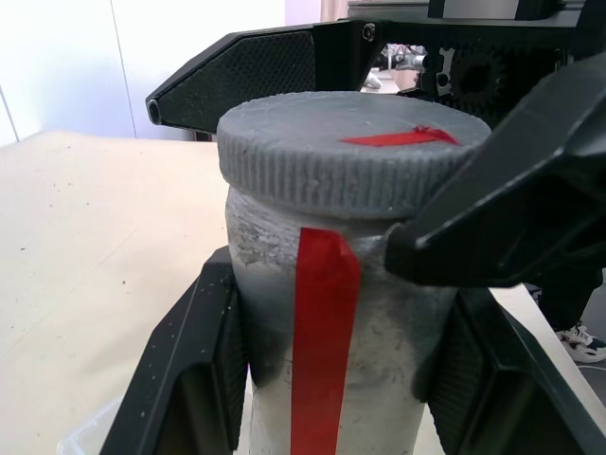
* **the spot at pixel column 439, row 414 camera range:** 2.9 inches.
* **the spot at pixel column 417, row 420 depth from viewpoint:** 3.1 inches.
* **the spot at pixel column 356, row 22 or the silvery-grey jar at pixel column 380, row 350 in front:** The silvery-grey jar at pixel column 380, row 350.
* **d(the spot at pixel column 229, row 405, the silvery-grey jar at pixel column 380, row 350):** 1.1 inches.
* **camera-to-spot at pixel column 157, row 357 distance:** 2.3 inches.
* **depth reading for the spot at pixel column 229, row 405:** 2.6 inches.
* **the spot at pixel column 255, row 300 camera range:** 2.6 inches.
